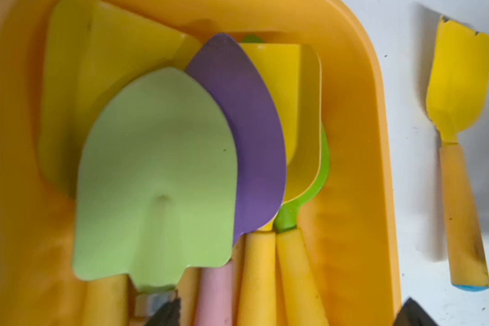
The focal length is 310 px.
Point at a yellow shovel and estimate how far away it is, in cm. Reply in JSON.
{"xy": [464, 47], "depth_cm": 25.9}
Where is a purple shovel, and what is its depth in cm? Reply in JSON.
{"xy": [221, 68], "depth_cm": 15.9}
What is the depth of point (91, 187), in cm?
13.7
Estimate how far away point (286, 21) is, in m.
0.17
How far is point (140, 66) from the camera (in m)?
0.15
